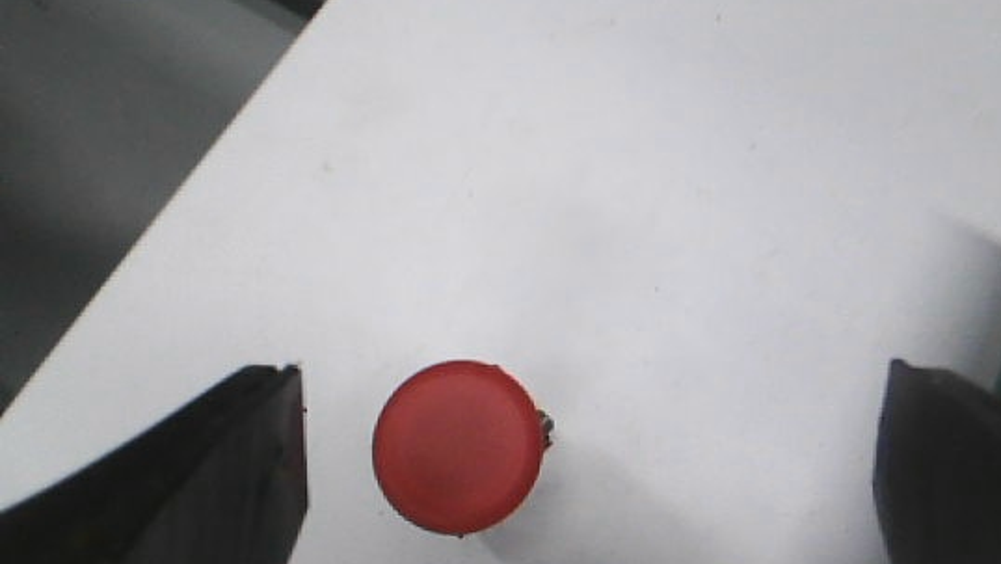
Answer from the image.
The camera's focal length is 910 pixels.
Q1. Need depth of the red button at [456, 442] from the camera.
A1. The red button at [456, 442] has a depth from the camera of 20.8 cm.

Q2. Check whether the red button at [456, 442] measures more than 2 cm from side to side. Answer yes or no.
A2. Yes

